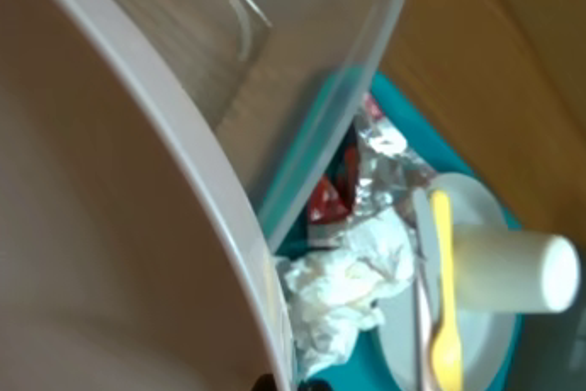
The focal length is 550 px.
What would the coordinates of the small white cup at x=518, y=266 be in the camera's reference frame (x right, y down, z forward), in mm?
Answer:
[168, 45, 408]
